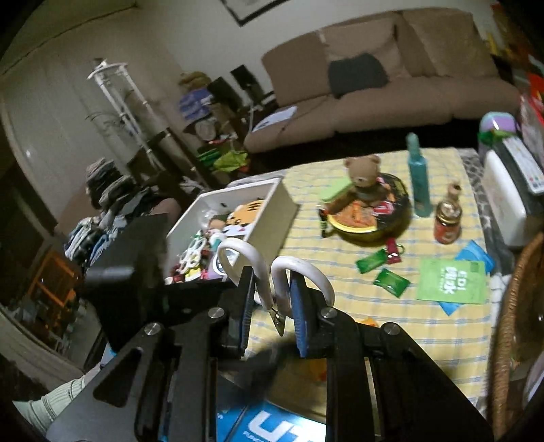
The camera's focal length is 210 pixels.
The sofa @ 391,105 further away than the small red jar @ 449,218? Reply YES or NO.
YES
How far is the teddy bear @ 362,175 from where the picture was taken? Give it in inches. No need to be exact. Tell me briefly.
Seen from the camera, the teddy bear @ 362,175 lies at a depth of 12 in.
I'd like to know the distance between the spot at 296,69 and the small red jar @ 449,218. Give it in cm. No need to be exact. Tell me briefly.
The estimated distance from the small red jar @ 449,218 to the spot at 296,69 is 155 cm.
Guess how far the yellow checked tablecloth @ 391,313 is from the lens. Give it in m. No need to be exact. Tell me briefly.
Relative to the camera, the yellow checked tablecloth @ 391,313 sits at a depth of 0.25 m.
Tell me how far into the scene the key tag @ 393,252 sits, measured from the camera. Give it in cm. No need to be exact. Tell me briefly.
Relative to the camera, the key tag @ 393,252 sits at a depth of 31 cm.
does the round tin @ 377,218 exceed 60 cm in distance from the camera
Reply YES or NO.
NO
